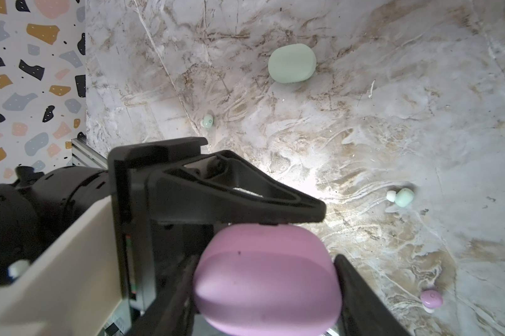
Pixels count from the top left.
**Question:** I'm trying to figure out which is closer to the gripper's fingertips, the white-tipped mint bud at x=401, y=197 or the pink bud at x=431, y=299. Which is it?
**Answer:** white-tipped mint bud

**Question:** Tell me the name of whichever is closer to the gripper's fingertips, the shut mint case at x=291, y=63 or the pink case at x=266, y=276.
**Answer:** pink case

